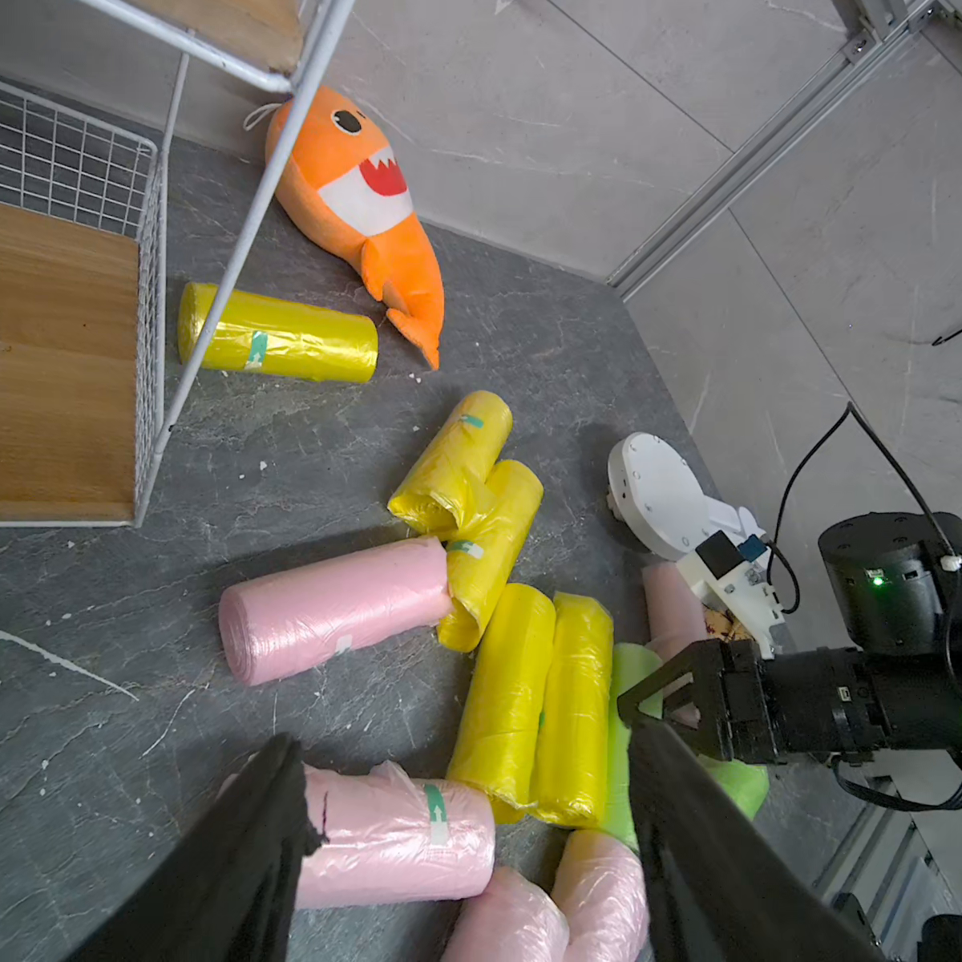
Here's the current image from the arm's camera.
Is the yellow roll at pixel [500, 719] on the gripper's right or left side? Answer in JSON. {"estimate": "right"}
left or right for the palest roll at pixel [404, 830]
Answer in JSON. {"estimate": "left"}
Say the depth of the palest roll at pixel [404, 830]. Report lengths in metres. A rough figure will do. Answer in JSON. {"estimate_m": 0.26}
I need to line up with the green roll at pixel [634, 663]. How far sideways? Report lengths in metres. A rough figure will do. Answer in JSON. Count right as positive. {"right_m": 0.13}
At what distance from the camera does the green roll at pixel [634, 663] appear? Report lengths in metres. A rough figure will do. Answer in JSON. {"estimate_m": 0.41}
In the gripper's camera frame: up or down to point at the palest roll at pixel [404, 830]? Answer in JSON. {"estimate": "down"}
